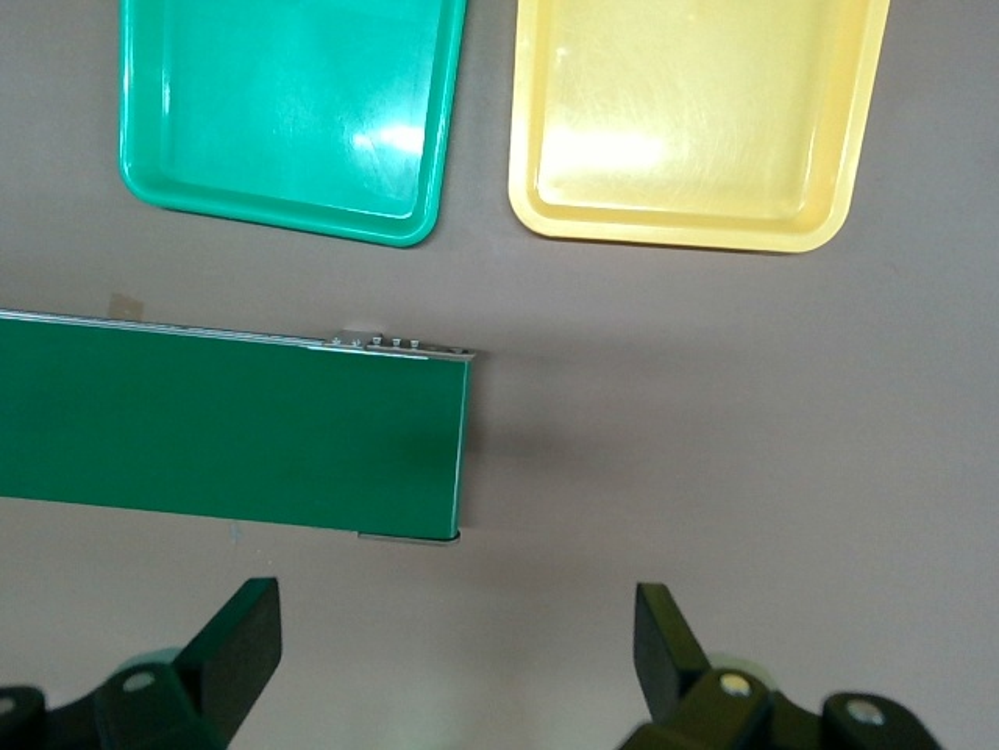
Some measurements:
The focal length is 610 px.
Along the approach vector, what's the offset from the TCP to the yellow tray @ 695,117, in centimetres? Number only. 33.8
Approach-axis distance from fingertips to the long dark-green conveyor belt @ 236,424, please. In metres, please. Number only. 0.309
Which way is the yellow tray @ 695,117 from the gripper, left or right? right
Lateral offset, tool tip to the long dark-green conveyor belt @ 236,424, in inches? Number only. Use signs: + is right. -7.7
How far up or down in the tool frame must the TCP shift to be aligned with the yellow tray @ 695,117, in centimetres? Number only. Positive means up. 22.7
